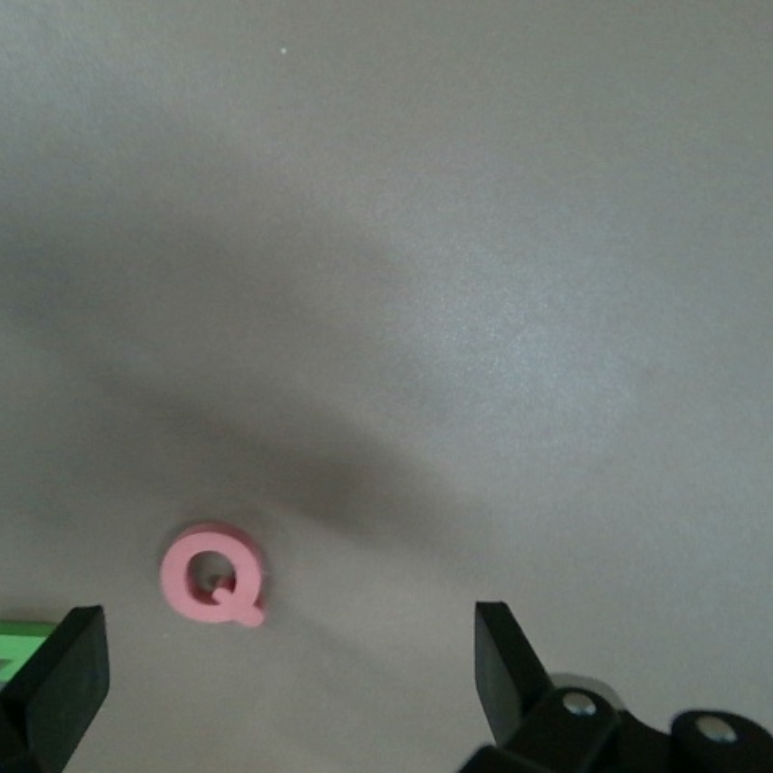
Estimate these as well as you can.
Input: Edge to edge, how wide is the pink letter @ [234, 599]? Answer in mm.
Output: 33
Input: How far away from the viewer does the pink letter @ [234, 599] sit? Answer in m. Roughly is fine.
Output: 0.21
